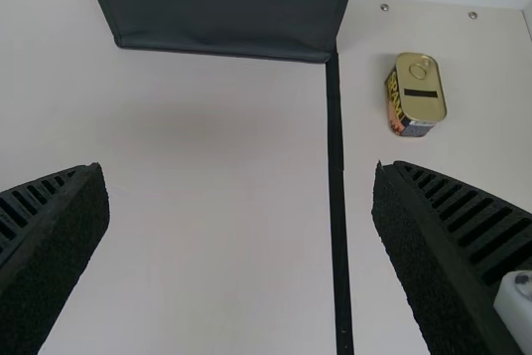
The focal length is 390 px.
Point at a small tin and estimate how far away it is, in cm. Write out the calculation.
Location: (417, 106)
Endpoints: (412, 53), (419, 136)
Apparent size = √((419 - 412)² + (136 - 53)²) = 83 px
True size ≈ 10.7 cm
Depth = focal length · true size / apparent size = 390 · 10.7 / 83 = 50.3 cm
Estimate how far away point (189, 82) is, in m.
0.510
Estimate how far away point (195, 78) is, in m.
0.513
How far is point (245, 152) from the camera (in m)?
0.473
